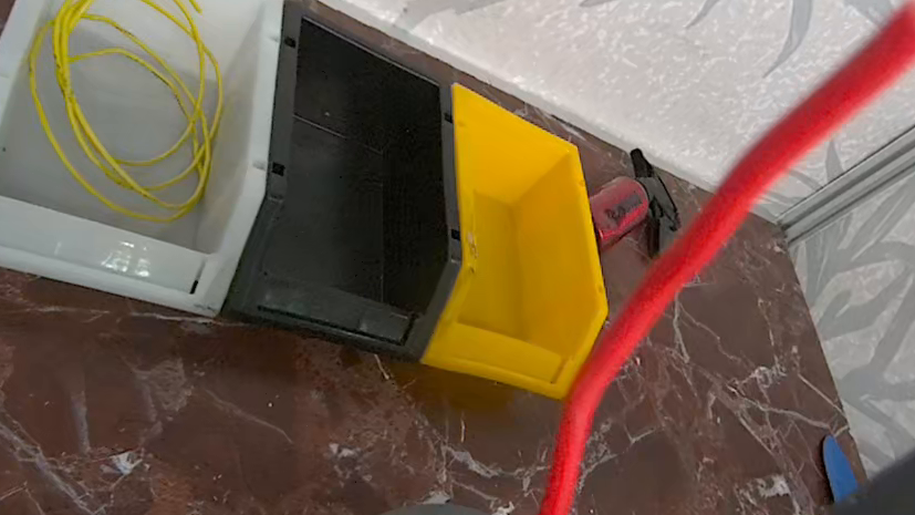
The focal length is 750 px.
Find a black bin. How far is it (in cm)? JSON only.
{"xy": [350, 254], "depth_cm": 49.3}
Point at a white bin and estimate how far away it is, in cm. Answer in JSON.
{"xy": [26, 217], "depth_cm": 33.4}
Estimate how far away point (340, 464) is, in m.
0.42
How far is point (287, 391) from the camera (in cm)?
42.3
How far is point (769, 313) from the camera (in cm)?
83.4
